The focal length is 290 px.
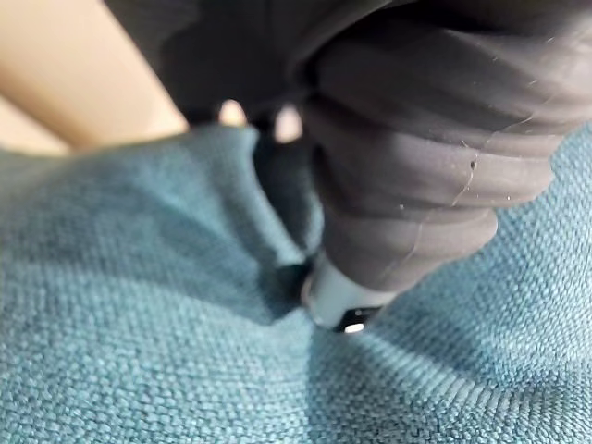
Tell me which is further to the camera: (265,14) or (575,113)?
(265,14)

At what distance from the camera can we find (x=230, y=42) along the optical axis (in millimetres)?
110

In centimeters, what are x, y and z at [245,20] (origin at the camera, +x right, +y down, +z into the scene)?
(-1.9, -7.3, 9.7)

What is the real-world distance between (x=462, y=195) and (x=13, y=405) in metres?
0.111

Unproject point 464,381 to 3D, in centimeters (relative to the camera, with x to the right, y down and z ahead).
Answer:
(4.5, 4.0, 8.1)

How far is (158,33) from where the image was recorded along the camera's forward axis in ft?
0.395

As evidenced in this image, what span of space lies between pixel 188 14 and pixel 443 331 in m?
0.139

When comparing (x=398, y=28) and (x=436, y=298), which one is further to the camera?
(x=436, y=298)

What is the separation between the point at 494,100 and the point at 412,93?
0.57 inches

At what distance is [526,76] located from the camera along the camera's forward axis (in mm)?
51

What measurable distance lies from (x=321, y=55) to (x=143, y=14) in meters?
0.098

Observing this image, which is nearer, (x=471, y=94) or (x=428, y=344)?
(x=471, y=94)

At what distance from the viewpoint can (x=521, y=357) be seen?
83mm

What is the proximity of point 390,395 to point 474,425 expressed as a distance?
0.97 inches

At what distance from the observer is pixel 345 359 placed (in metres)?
0.085

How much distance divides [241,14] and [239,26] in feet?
0.038

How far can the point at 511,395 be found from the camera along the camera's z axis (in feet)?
0.257

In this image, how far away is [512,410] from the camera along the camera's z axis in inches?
2.98

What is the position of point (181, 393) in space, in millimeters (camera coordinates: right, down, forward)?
(-29, 37, 70)

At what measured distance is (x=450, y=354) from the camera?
0.085 metres

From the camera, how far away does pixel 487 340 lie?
0.083 meters
